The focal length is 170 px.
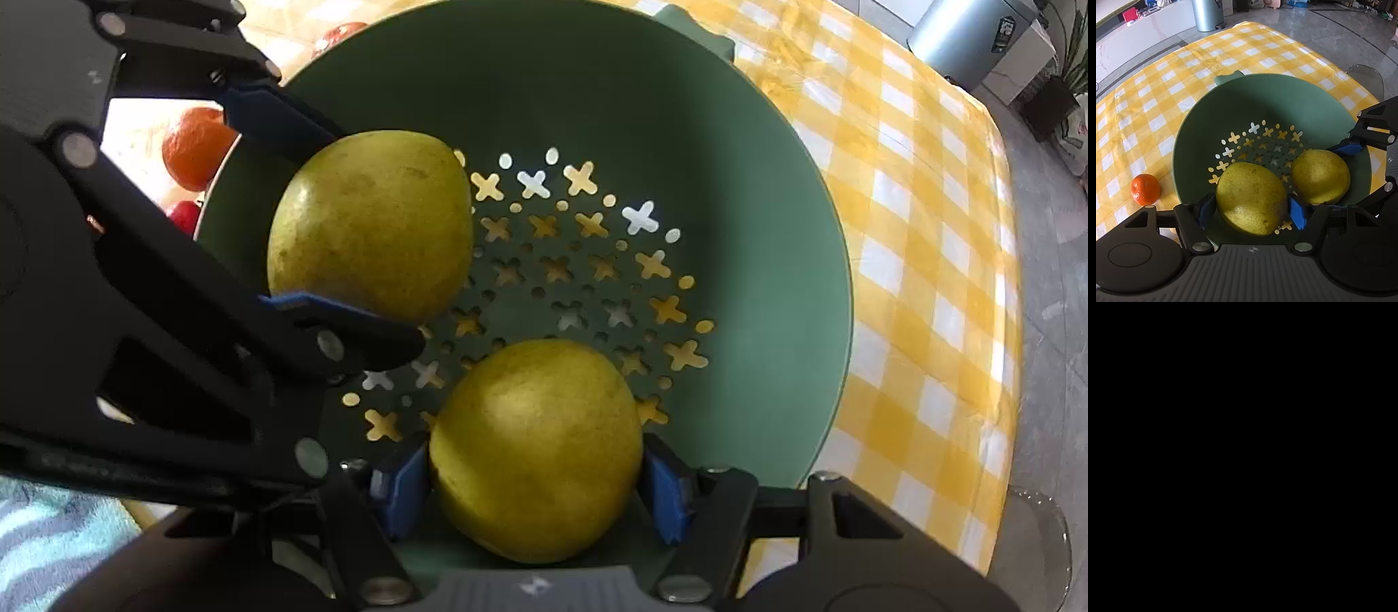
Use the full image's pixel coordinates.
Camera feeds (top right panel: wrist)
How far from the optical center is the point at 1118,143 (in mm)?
259

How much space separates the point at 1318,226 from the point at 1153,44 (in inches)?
67.30

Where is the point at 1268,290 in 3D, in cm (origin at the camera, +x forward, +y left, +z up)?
(3.9, -0.6, -4.1)

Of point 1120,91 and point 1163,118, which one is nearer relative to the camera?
point 1163,118

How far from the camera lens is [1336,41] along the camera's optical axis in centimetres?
114.5

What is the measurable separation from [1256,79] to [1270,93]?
1.04 inches

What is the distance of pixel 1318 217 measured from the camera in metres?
0.08

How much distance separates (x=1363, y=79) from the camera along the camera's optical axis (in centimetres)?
51.7

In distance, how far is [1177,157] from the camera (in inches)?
6.32

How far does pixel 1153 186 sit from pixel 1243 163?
0.14 m

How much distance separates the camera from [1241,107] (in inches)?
8.55

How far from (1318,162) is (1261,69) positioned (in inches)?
9.64

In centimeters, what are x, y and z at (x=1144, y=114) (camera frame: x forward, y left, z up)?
(28.3, 19.5, 6.9)

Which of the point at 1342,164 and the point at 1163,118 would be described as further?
the point at 1163,118

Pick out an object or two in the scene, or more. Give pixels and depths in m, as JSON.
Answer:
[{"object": "green colander", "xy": [1298, 93], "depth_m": 0.199}, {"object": "orange", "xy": [1145, 189], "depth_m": 0.190}]

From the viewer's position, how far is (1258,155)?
9.26 inches

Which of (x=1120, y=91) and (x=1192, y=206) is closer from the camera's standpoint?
(x=1192, y=206)

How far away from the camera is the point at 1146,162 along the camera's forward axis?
0.792ft
